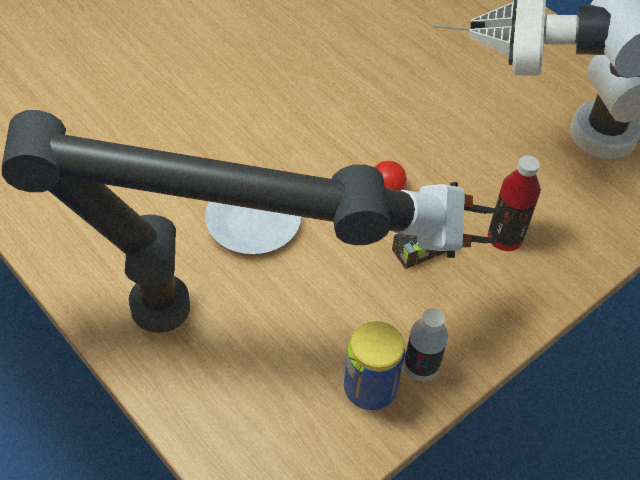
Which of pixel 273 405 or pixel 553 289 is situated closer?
pixel 273 405

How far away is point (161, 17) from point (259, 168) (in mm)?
808

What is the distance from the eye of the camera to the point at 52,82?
168.3cm

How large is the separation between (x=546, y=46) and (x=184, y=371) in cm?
96.2

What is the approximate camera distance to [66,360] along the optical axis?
7.028ft

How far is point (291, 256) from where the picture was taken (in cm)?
146.8

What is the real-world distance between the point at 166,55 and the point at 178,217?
39.0 cm

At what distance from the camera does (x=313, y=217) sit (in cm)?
111.7

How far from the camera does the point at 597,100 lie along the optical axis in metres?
1.59

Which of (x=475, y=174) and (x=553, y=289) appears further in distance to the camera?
(x=475, y=174)

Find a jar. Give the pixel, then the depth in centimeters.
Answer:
[374,365], 121.4 centimeters

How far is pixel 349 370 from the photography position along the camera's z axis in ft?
4.13

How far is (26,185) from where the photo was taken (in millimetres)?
1105

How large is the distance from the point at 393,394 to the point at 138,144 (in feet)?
2.09

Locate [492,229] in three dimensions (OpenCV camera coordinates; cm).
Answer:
(27.3, -1.7, 147.8)

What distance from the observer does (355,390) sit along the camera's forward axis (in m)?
1.28

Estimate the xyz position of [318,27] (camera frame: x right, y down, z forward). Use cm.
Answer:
(-0.3, -41.1, 180.4)
